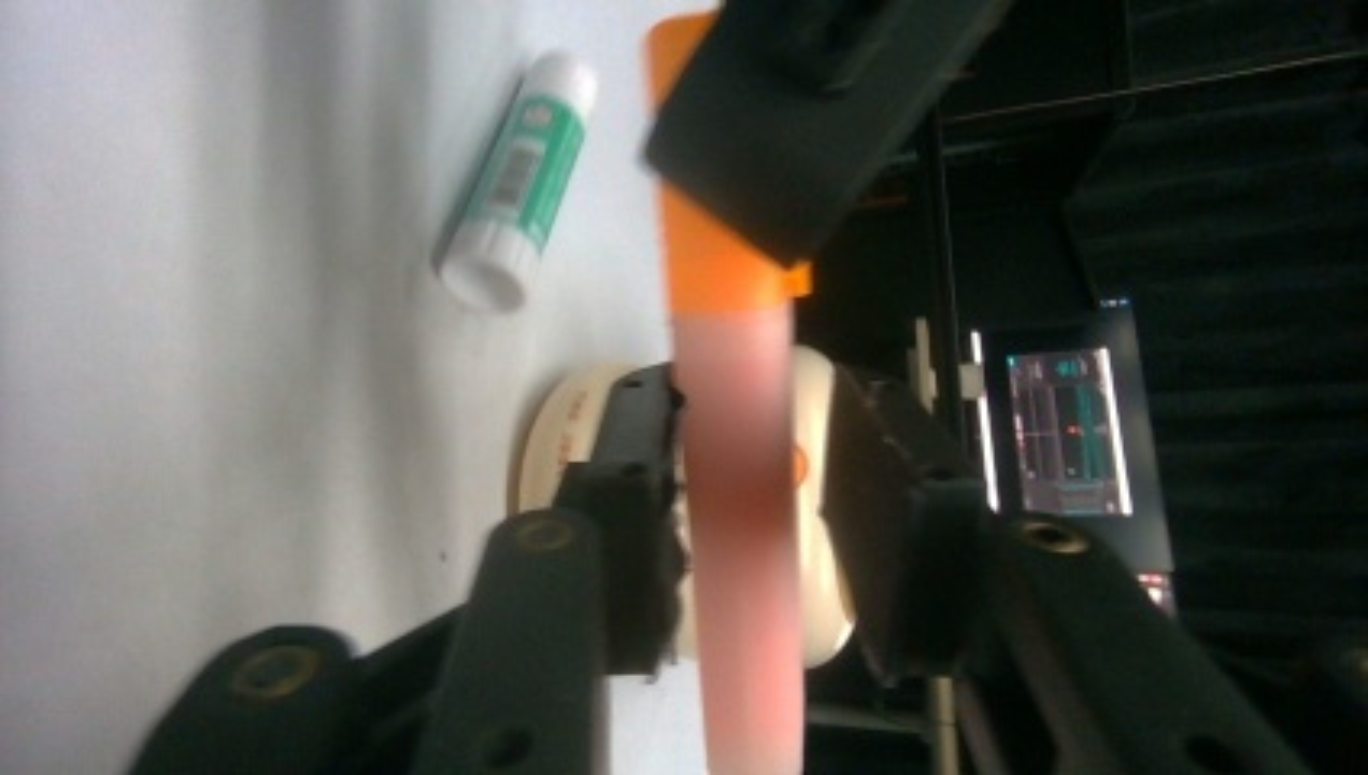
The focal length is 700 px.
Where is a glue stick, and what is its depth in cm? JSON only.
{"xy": [492, 259], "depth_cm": 18.7}
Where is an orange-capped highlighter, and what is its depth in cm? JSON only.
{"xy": [734, 289], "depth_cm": 8.6}
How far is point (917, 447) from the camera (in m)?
0.079
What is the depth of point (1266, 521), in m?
1.906
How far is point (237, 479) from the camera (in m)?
0.137
